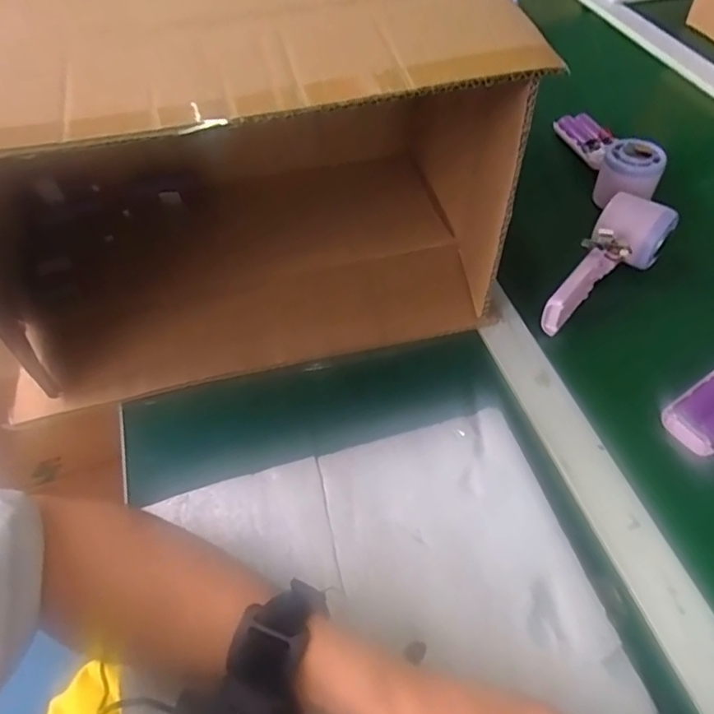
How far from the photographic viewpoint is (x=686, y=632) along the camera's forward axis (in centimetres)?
33.9

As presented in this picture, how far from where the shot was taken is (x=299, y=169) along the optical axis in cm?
59.2

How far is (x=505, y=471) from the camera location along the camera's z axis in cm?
38.8

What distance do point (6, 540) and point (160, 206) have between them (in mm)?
374

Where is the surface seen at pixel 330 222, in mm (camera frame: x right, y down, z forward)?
(-26, -132, 552)

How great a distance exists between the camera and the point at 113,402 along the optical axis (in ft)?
1.444

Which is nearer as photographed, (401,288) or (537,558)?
(537,558)

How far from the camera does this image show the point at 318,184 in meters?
0.583

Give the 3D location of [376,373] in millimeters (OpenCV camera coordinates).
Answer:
(17, 15, 483)

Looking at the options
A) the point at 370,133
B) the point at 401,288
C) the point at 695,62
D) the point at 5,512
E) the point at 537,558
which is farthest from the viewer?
the point at 695,62

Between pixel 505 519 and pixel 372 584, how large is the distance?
0.318ft

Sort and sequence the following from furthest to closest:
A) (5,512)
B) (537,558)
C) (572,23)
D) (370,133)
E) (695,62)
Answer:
(572,23), (695,62), (370,133), (537,558), (5,512)

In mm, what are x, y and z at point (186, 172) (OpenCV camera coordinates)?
(-163, -177, 538)

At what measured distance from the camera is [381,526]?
0.371 meters

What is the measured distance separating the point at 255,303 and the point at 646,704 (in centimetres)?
38.6

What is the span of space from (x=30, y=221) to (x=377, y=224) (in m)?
0.334

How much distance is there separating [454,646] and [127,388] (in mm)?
300

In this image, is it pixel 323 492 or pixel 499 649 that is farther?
pixel 323 492

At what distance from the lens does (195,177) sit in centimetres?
54.8

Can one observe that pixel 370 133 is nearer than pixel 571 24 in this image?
Yes

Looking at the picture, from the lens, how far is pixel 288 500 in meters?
0.379

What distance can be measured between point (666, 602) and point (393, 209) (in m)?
0.396

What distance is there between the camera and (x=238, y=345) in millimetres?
460
